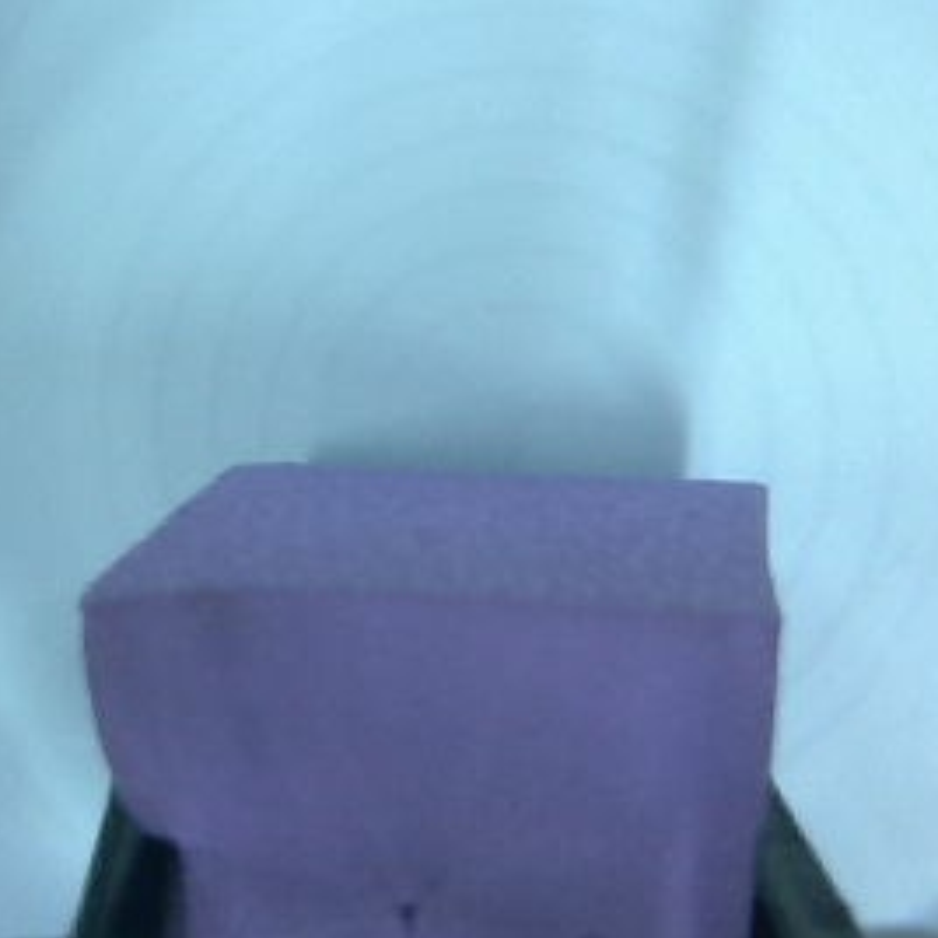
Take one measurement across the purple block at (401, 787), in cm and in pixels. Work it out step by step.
Actual span ≈ 5.3 cm
Edges: (117, 787), (768, 787)
Apparent span = 768 − 117 = 651 px
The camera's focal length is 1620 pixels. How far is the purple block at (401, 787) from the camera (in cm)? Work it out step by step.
Depth = focal length × actual span ÷ apparent span = 1620 × 5.3 ÷ 651 = 13.2 cm
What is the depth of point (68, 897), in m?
0.207
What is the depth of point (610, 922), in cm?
13.0
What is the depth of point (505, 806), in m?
0.131
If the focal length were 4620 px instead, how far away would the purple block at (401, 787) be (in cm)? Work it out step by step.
Depth = focal length × actual span ÷ apparent span = 4620 × 5.3 ÷ 651 = 37.6 cm
